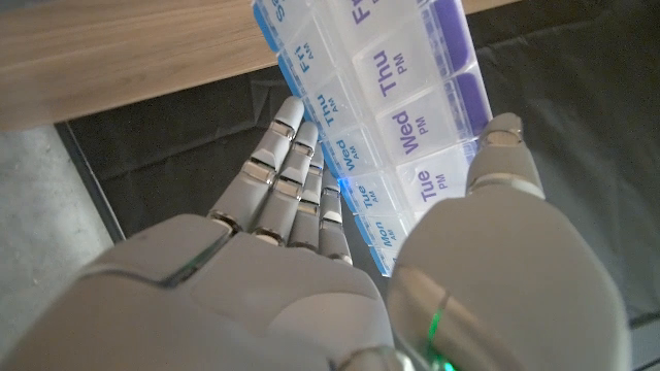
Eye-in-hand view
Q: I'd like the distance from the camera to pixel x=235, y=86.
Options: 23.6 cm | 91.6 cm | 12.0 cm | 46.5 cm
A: 46.5 cm
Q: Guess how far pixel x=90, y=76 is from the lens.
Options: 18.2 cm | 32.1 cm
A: 32.1 cm
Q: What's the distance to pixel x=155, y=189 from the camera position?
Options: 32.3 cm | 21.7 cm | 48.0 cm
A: 48.0 cm
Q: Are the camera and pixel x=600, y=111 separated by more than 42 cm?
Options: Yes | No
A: Yes
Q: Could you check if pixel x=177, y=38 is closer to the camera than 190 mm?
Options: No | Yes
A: No
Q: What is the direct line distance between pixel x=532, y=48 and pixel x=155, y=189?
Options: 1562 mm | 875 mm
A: 875 mm
